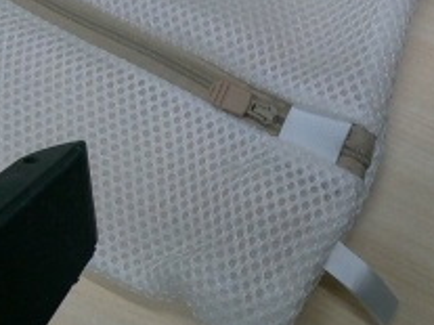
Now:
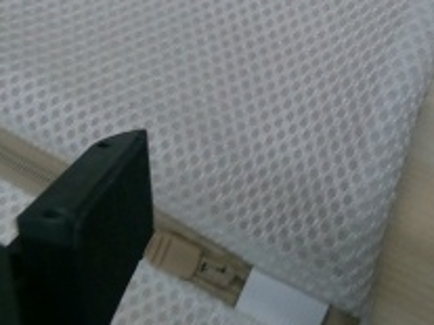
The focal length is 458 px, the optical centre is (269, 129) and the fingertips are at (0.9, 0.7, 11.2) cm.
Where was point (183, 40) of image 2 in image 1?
out of view
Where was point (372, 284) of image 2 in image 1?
[385, 113]
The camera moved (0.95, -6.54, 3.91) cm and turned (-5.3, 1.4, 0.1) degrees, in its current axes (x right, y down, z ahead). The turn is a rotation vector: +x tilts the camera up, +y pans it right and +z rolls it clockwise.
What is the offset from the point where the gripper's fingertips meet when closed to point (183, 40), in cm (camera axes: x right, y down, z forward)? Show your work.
Same point in image 1: out of view, so can't triangulate
Estimated depth ≈ 16.1 cm
Right of the camera = (x − centre x) × depth ÷ focal length = (183 − 269) × 16.1 ÷ 458 = -3.0 cm
Down from the camera = (y − centre y) × depth ÷ focal length = (40 − 129) × 16.1 ÷ 458 = -3.1 cm
Offset = (right, down, depth) − fingertips = (-3.0, -3.1, 16.1) − (0.9, 0.7, 11.2) = (-3.9, -3.8, 4.9) cm
Between the fingers? no
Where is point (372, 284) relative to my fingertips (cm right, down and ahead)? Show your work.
Same point in image 1: (385, 113)
Lens distortion: small
Without the rotation = (385, 113) rotated by (5.3, -1.4, -0.1) degrees = (374, 70)
Shift in y = 70 − 284 = -214 px
Pixels from centre = 70 − 129 = -59 px
Depth = (focal length × move down − pixels from centre × move ahead) ÷ shift = (458 × (-6.54) − (-59) × 3.91) ÷ (-214) = (-2995.32 − (-230.69)) ÷ (-214) = -2764.63 ÷ (-214) = 12.9 cm
Right of the camera = (x − centre x) × depth ÷ focal length = (372 − 269) × 12.9 ÷ 458 = 2.9 cm
Down from the camera = (y − centre y) × depth ÷ focal length = (284 − 129) × 12.9 ÷ 458 = 4.4 cm
Offset = (right, down, depth) − fingertips = (2.9, 4.4, 12.9) − (0.9, 0.7, 11.2) = (2.0, 3.7, 1.7) cm
Between the fingers? no
